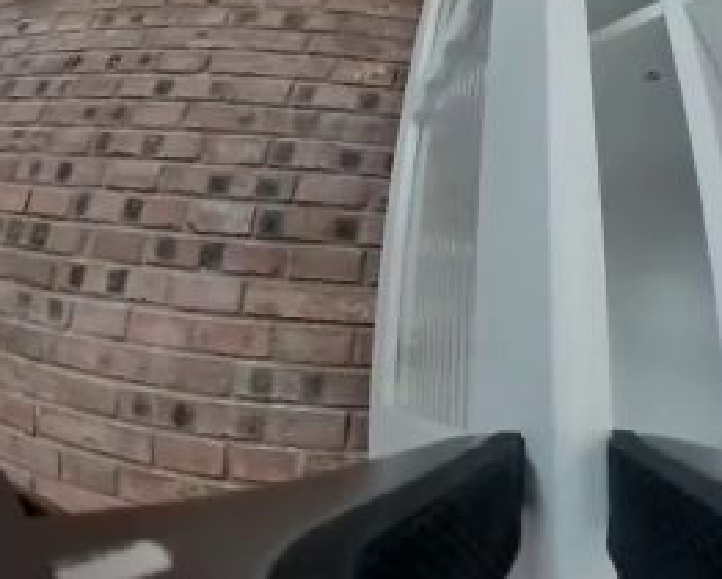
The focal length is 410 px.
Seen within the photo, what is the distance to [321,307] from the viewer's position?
2.180ft

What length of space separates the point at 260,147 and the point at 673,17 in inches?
26.32

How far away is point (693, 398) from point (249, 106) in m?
0.814

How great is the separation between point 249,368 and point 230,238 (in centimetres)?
19.9

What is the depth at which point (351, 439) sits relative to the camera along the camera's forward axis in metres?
0.621

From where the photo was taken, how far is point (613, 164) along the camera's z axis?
376 millimetres

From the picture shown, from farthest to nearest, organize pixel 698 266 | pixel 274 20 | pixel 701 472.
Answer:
pixel 274 20 → pixel 698 266 → pixel 701 472

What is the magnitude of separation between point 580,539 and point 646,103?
34.1 centimetres

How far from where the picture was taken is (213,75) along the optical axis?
0.786 metres

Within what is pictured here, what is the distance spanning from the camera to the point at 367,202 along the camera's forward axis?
0.687m

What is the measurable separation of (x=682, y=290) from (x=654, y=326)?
0.169 ft

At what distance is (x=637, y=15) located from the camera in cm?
20.5

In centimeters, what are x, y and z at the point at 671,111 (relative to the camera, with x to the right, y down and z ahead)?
(25.8, -15.7, 27.1)

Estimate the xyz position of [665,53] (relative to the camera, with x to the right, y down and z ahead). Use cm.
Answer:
(20.8, -17.6, 21.7)

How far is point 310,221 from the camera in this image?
0.694 metres

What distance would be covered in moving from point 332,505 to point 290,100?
2.547 feet

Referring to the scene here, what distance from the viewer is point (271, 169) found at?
28.47 inches

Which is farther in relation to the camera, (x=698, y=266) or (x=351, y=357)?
(x=351, y=357)

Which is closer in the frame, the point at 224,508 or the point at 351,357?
the point at 224,508

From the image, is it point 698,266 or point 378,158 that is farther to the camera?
point 378,158

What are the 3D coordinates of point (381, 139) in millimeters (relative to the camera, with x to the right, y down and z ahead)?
(24, -252, 707)

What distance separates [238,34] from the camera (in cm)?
80.2

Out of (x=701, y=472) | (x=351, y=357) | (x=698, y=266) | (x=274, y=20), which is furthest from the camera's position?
(x=274, y=20)
